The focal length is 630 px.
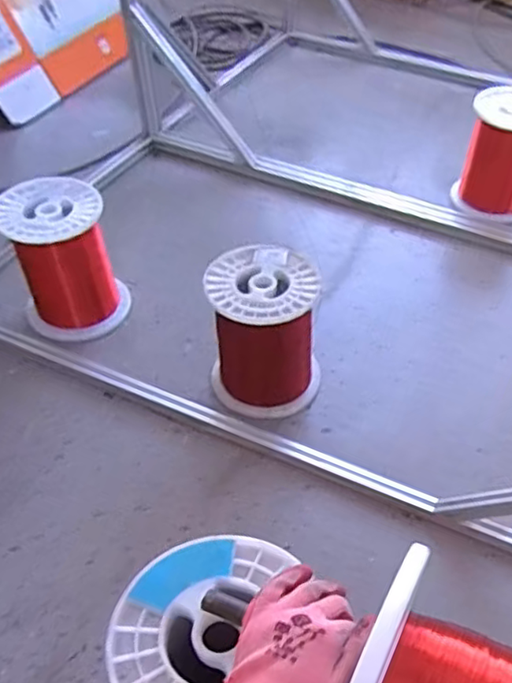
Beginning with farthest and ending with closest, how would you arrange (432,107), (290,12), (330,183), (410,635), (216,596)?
1. (290,12)
2. (432,107)
3. (330,183)
4. (216,596)
5. (410,635)

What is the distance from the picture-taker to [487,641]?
39.8cm

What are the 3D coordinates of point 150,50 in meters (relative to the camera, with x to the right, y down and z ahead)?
(-0.252, -0.698, 1.807)

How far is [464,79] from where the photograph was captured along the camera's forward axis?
7.254ft

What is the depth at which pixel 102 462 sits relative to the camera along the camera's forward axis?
111.9cm

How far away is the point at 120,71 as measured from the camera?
2.148m

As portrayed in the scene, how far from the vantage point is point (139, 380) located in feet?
4.193

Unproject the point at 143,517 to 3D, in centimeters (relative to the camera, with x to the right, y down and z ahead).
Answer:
(-18.4, 29.4, 102.1)

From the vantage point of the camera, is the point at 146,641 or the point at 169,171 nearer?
the point at 146,641

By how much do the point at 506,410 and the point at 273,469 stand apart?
1.583ft

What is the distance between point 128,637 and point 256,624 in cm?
10.9

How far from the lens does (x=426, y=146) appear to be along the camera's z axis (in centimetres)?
193.0

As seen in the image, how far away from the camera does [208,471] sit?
1089 millimetres

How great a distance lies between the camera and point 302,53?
91.24 inches

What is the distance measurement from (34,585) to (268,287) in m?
0.609

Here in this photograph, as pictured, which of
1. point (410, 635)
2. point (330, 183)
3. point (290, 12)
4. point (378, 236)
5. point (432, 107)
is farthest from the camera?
point (290, 12)

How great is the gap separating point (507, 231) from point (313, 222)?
47.8 centimetres

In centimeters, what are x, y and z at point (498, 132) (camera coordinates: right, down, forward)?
(56.5, -46.4, 155.1)

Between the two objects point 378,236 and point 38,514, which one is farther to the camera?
point 378,236

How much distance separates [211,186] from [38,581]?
115.0 cm

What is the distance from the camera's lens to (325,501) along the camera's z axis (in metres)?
1.040

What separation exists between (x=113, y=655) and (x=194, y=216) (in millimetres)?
1360

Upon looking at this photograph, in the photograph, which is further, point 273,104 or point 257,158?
point 273,104
